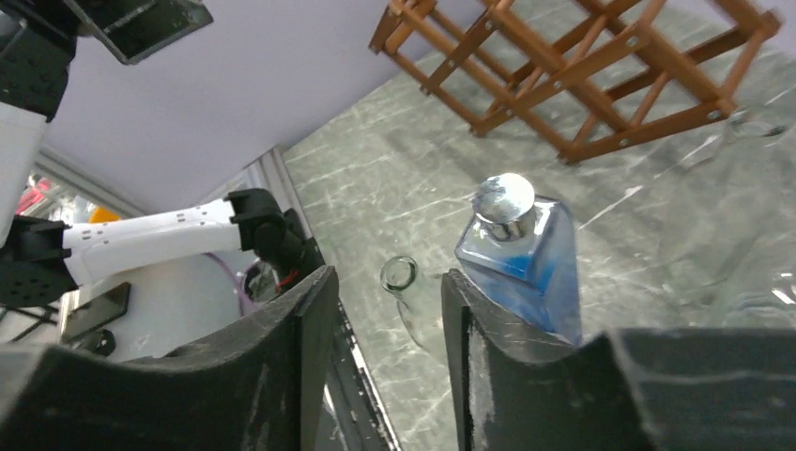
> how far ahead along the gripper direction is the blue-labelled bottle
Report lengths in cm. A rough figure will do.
~6 centimetres
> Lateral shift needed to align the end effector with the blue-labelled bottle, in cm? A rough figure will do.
Right 7 centimetres
